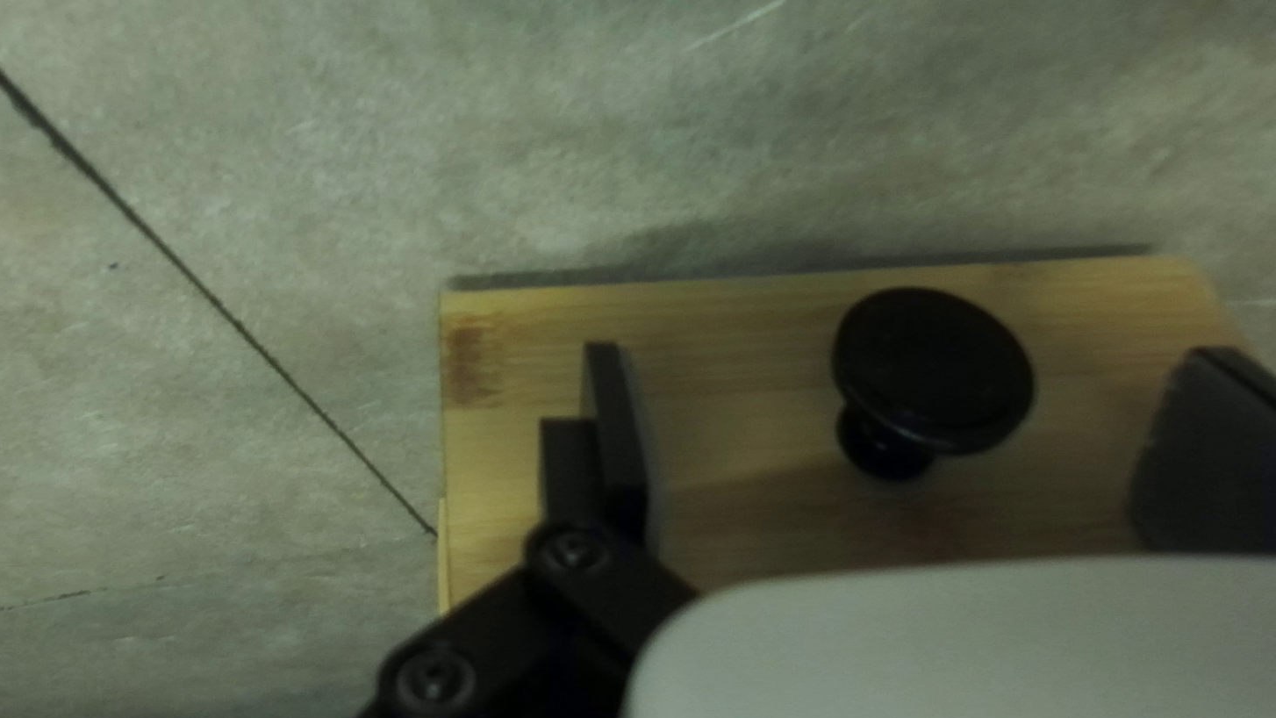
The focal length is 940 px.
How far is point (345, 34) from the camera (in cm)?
14.4
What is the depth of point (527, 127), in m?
0.161
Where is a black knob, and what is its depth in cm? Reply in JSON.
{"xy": [928, 375], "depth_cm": 15.0}
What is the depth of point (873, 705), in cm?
7.0
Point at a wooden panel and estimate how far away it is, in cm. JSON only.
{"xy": [732, 339], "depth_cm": 18.2}
